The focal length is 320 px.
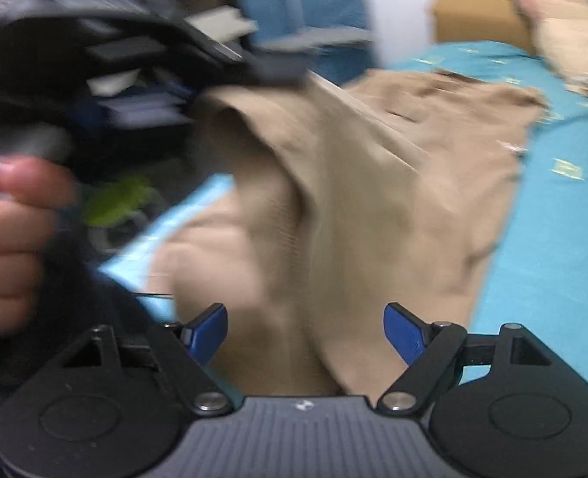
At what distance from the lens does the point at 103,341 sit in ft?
0.243

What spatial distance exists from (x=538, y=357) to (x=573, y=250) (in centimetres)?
26.3

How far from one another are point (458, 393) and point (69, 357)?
0.304ft

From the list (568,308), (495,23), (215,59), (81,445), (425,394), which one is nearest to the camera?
(81,445)

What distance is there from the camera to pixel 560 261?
22.2cm

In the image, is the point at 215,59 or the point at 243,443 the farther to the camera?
the point at 215,59

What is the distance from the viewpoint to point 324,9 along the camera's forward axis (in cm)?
124.1

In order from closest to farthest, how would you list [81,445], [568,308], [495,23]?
[81,445] → [568,308] → [495,23]

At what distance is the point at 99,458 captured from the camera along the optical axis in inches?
1.36

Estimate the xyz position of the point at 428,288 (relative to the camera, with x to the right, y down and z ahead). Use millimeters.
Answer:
(106, 40, 237)

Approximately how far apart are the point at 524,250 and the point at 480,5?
1030 millimetres

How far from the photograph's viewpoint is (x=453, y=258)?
0.248 meters

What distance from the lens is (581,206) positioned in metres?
0.258

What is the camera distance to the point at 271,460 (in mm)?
41

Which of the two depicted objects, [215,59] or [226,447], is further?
[215,59]

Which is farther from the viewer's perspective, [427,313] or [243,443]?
[427,313]

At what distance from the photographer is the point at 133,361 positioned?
0.256 feet

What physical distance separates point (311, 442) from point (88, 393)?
0.044 metres

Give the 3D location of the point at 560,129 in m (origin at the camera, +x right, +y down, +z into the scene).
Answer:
(0.435, -0.179, 0.370)

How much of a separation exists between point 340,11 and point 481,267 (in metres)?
1.447

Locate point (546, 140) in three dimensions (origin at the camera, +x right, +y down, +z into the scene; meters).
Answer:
(0.369, -0.144, 0.349)

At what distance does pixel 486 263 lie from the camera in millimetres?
243
